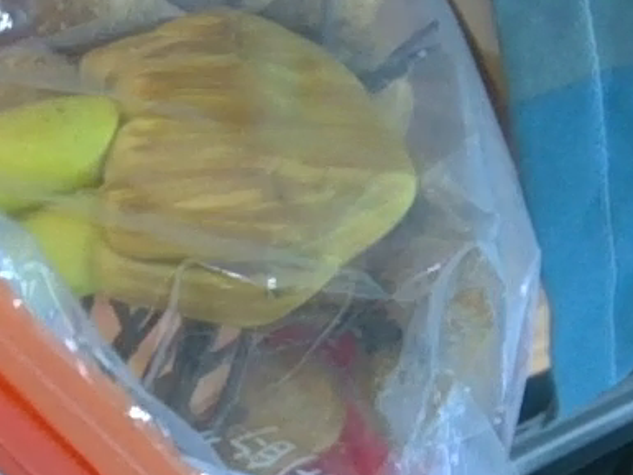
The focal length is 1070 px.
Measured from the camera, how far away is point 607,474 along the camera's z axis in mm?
538

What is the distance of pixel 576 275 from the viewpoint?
1.102ft

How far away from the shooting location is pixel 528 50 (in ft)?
0.920

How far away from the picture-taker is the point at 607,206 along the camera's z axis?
1.053 feet

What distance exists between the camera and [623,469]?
1.786 ft

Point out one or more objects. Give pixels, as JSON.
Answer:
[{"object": "yellow banana", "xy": [7, 152]}]
